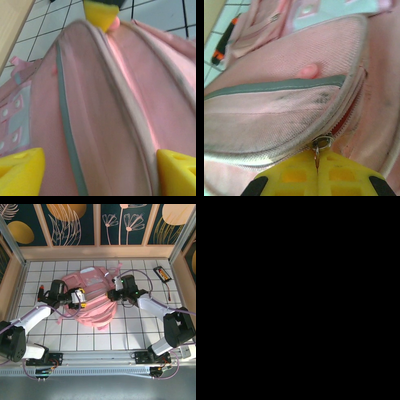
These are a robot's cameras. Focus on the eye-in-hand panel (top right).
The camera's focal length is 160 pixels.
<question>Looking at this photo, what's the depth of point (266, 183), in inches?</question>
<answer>2.4 inches</answer>
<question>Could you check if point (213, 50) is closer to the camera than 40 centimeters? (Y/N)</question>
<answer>N</answer>
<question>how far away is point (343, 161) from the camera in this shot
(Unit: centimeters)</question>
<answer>7.3 centimeters</answer>
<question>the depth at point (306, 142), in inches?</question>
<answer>3.4 inches</answer>
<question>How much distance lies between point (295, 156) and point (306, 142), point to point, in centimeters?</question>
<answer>0.9 centimeters</answer>
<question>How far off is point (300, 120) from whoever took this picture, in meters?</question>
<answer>0.096 meters</answer>
